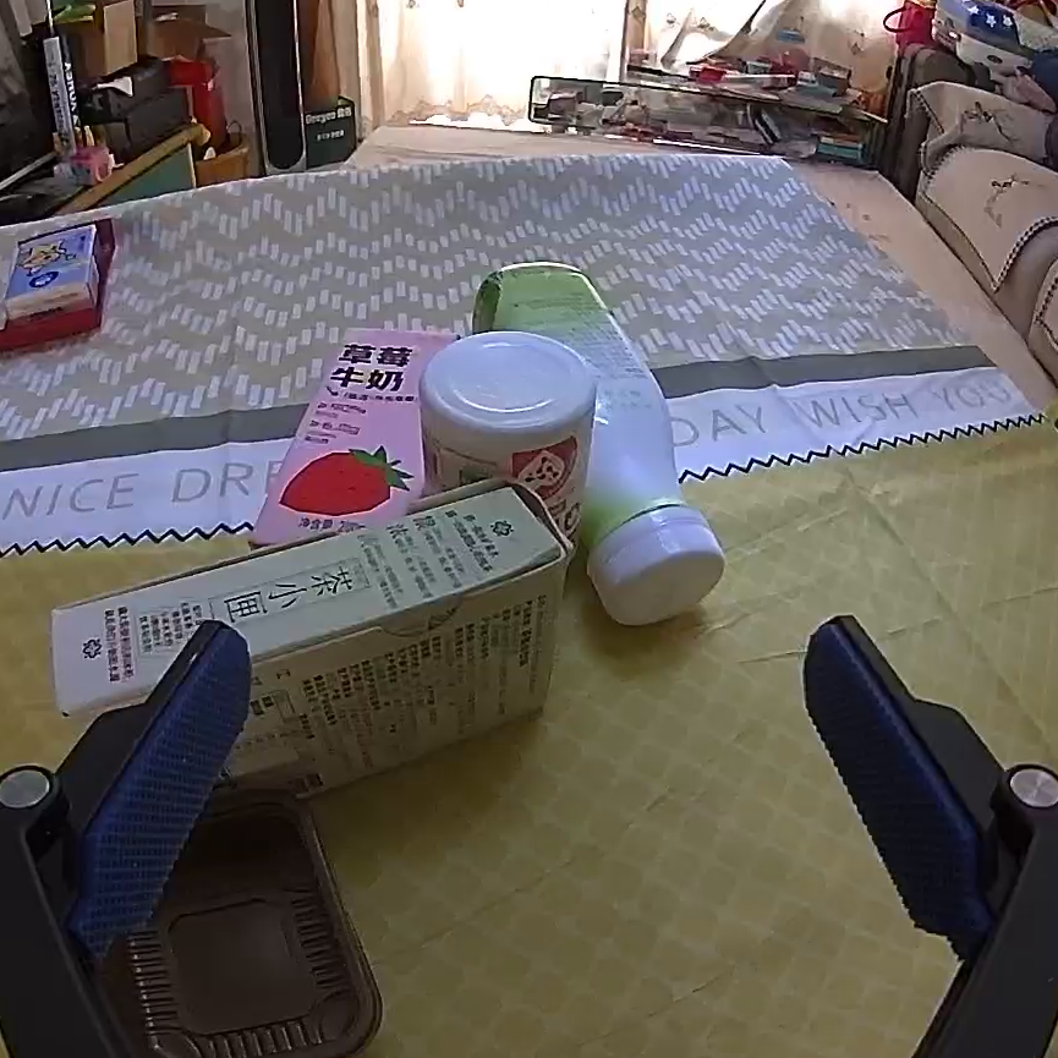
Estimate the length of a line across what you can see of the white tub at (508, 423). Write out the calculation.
True size: about 4.4 cm
Opposite edges: (421, 423), (591, 447)
Apparent size = sqrt((591 - 421)^2 + (447 - 423)^2) = 172 px
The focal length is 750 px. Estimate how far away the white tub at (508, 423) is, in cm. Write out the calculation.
Distance = focal length * true size / apparent size = 750 * 4.4 / 172 = 19.2 cm
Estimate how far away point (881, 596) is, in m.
0.244
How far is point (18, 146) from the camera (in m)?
1.523
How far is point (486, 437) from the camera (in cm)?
18.1
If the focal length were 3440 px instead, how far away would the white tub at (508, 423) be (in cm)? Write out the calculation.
Distance = focal length * true size / apparent size = 3440 * 4.4 / 172 = 88.0 cm
